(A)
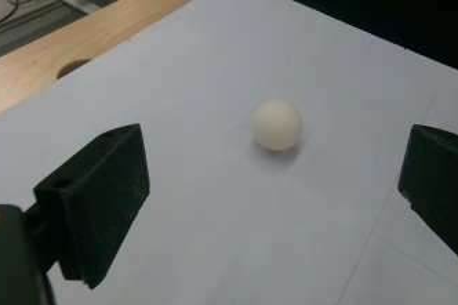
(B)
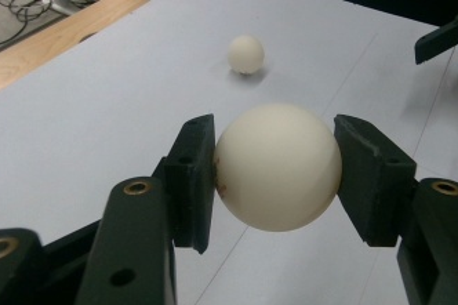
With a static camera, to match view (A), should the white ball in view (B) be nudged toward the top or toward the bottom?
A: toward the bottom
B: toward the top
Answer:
A
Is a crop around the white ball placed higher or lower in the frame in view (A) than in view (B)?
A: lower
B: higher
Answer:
A
